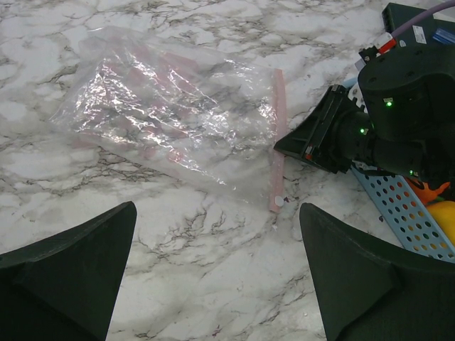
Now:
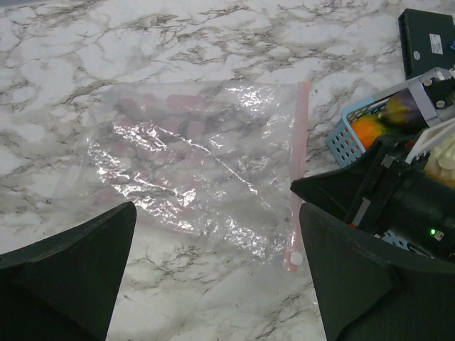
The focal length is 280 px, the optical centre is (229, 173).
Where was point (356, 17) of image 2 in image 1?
[343, 10]
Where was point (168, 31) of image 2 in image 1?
[159, 16]
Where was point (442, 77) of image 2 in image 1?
moved
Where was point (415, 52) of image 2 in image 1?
[401, 41]
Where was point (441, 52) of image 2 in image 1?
[424, 42]
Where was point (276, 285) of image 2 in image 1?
[279, 267]
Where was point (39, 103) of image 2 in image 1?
[21, 81]
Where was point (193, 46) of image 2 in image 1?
[185, 31]
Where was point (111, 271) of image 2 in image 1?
on the gripper
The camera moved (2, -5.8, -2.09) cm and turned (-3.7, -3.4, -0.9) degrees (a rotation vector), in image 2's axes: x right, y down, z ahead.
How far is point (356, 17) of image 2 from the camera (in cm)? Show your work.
In image 1: (343, 10)
Lens distortion: small
Corrected for the turn = (343, 10) rotated by (3.7, 3.4, 0.9) degrees = (371, -18)
Shift in y = -18 − 17 = -35 px
Pixels from centre = -18 − 173 = -191 px
Depth = (focal length × move down − pixels from centre × move ahead) ÷ shift = (280 × (-5.8) − (-191) × (-2.09)) ÷ (-35) = (-1624 − 399.19) ÷ (-35) = -2023.19 ÷ (-35) = 57.8 cm
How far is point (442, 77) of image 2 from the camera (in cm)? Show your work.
In image 1: it moved, so can't triangulate
Depth ≈ 20.0 cm
